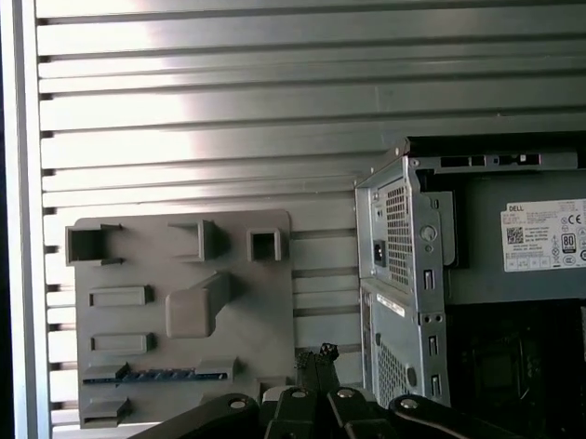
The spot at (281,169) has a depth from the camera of 15.1 inches.
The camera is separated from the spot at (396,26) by 15.4 inches.
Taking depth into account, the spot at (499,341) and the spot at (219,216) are 12.1 inches apart.
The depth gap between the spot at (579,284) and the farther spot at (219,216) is 5.8 inches.
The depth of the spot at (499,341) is 14.3 inches.
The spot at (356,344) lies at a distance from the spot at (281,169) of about 7.7 inches.
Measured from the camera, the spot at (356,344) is 14.9 inches away.
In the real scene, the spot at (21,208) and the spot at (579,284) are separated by 19.0 inches, point to point.
